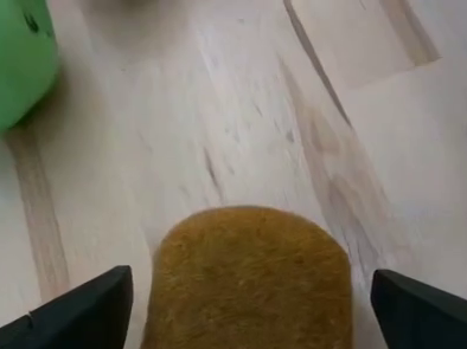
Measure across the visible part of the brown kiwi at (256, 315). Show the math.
Actual span ≈ 4.8 cm
Opposite edges: (147, 315), (352, 315)
Apparent span = 352 − 147 = 205 px
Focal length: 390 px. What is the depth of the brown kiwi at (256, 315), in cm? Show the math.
Depth = focal length × actual span / apparent span = 390 × 4.8 / 205 = 9.1 cm
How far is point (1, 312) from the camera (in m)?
0.142
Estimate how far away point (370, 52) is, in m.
0.153
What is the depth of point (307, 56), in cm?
15.6
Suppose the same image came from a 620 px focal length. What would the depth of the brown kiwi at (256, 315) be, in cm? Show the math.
Depth = focal length × actual span / apparent span = 620 × 4.8 / 205 = 14.5 cm
